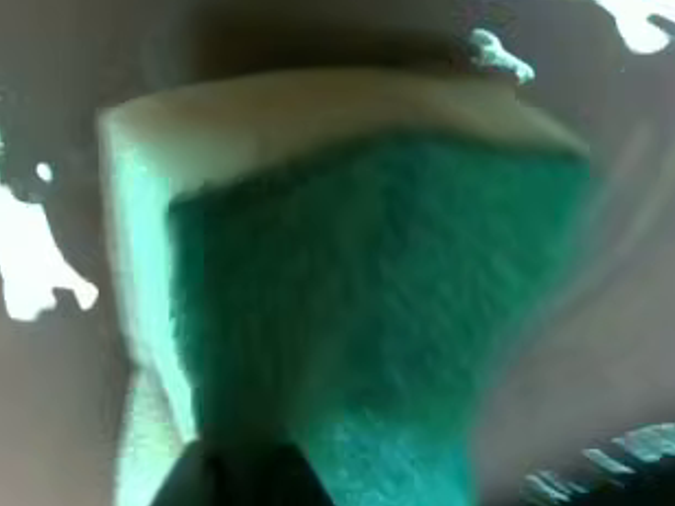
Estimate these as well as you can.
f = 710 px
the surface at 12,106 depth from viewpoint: 10.6 centimeters
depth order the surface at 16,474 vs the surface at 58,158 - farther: The surface at 16,474
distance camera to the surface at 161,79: 10.5 centimeters
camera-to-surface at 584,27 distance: 10.6 centimeters
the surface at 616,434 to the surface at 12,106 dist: 13.2 centimeters
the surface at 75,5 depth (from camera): 9.8 centimeters
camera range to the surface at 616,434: 15.5 centimeters
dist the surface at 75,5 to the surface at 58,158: 2.6 centimeters
